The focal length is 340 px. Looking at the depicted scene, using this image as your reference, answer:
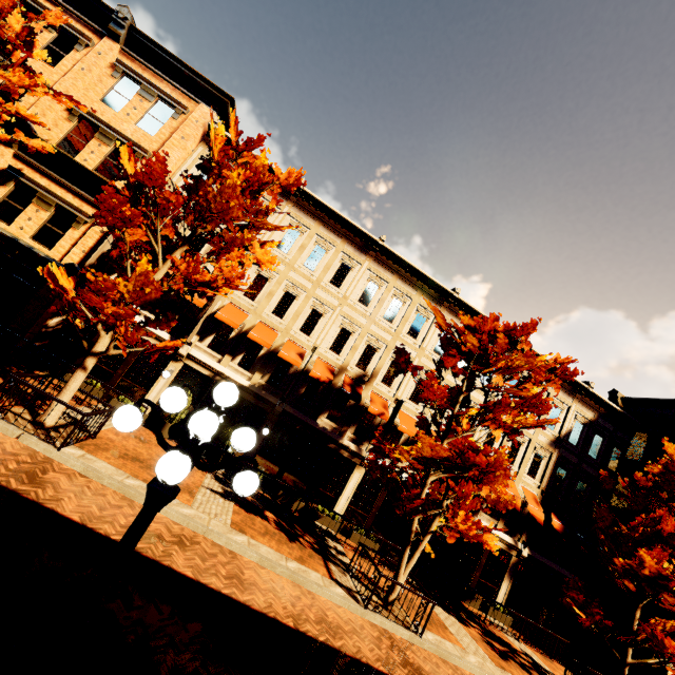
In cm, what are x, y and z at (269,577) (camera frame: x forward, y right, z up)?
(865, -174, -615)

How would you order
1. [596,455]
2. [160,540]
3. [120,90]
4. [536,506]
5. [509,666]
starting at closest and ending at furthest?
[160,540] < [509,666] < [120,90] < [536,506] < [596,455]

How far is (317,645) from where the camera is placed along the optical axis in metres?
7.13

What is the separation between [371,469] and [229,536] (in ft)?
15.4

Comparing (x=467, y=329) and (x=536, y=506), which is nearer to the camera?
(x=467, y=329)

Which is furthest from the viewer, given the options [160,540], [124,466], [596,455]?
[596,455]

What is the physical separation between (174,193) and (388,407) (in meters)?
13.1

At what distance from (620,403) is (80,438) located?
28833 millimetres

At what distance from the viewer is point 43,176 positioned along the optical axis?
579 inches

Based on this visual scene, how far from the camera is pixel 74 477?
7.96 metres

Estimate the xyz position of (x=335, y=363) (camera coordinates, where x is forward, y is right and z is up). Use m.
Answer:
(16.95, -0.08, -1.30)

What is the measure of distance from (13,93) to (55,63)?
5766 millimetres

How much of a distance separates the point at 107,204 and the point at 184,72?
11.8m

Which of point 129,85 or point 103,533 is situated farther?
point 129,85

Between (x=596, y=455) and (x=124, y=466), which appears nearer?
(x=124, y=466)

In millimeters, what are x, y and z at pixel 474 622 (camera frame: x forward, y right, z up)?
(14281, 5779, -12072)

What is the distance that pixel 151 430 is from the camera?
1470cm

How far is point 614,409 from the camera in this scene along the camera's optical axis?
20188 millimetres

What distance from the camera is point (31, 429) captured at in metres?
8.58

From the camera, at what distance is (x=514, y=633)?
15.2m

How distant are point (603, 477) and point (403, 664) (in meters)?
12.3

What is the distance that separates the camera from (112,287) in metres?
8.34

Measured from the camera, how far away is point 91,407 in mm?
12406
